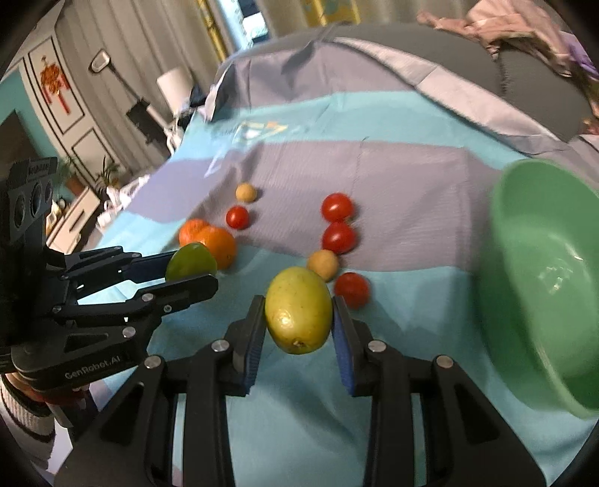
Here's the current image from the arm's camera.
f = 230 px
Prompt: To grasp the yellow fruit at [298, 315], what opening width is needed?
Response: 32 mm

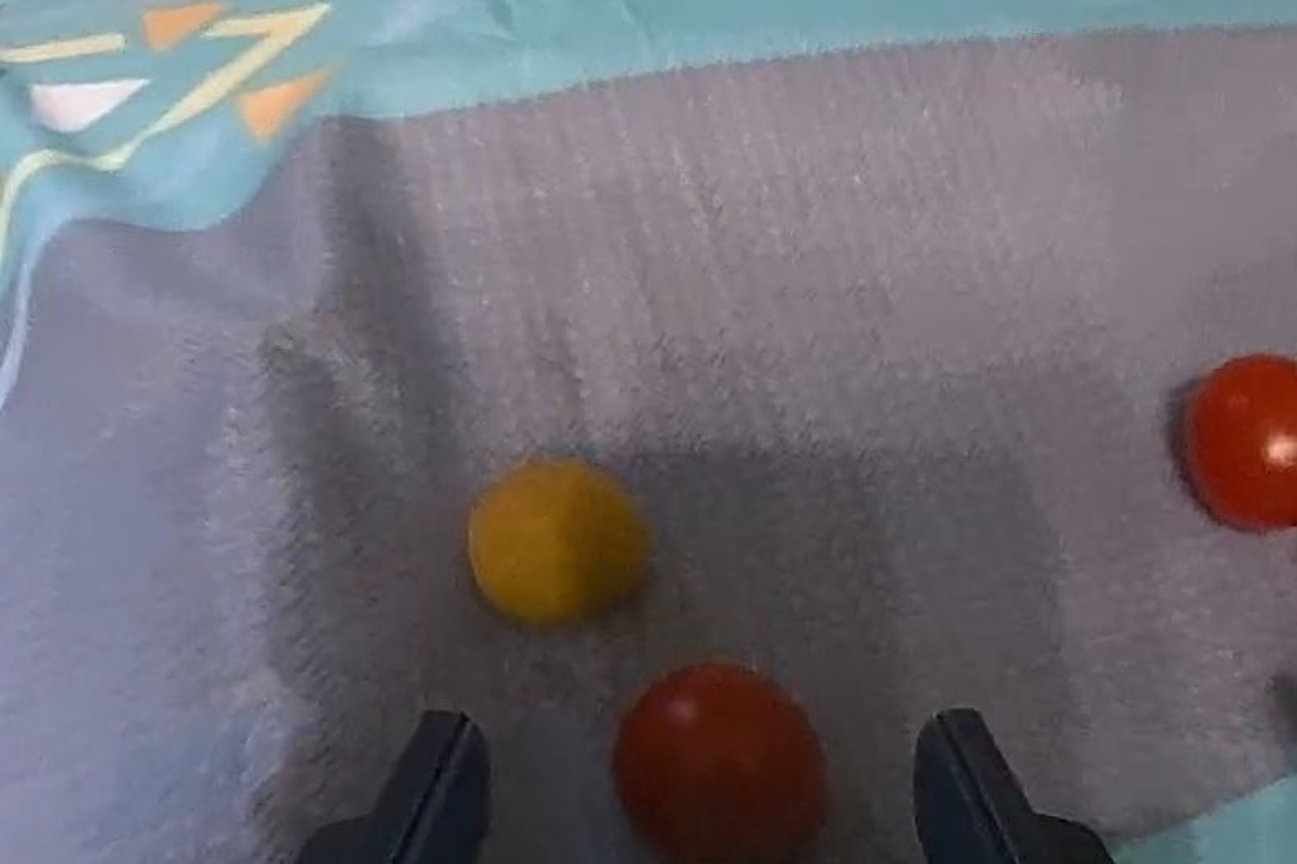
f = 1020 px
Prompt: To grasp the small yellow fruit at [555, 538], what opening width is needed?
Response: 27 mm

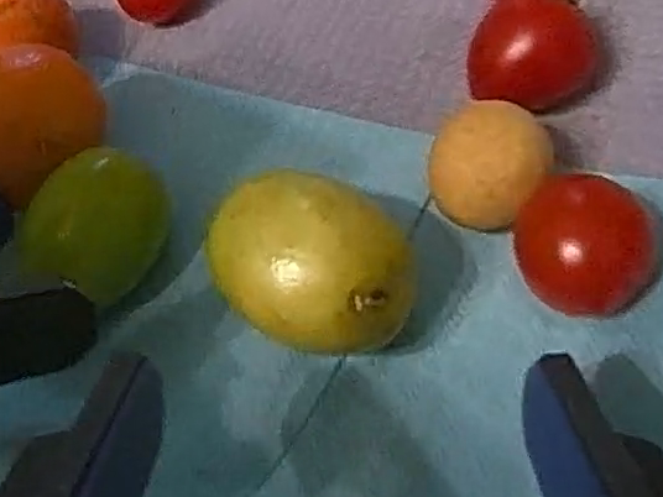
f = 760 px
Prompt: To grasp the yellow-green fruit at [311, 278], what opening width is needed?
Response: 44 mm

